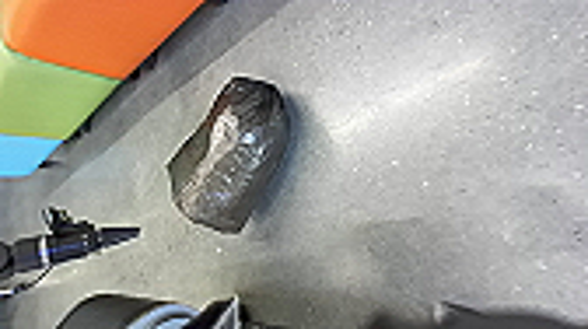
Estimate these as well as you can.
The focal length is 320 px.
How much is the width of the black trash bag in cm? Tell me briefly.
My estimate is 19.1 centimeters.
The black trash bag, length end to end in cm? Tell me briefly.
Roughly 34.7 centimeters at its longest.
